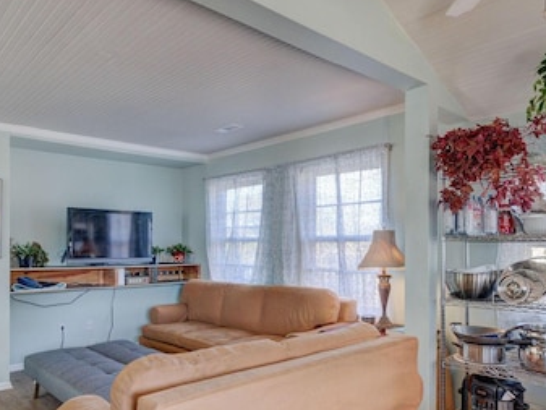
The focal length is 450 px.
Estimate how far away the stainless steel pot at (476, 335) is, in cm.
270.4
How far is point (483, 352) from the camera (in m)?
2.648
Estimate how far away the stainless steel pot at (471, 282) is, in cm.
268.9
